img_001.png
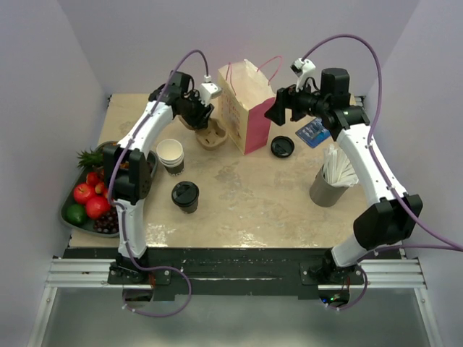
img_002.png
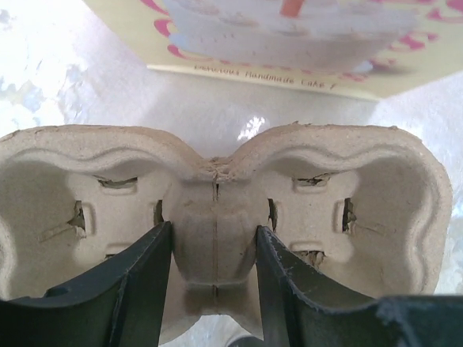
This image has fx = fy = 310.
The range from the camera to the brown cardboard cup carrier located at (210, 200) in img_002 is 13 cm.
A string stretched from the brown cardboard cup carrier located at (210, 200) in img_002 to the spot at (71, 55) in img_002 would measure 23 cm.
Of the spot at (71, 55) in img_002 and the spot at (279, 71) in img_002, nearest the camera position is the spot at (279, 71) in img_002.
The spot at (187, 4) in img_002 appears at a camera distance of 14 cm.
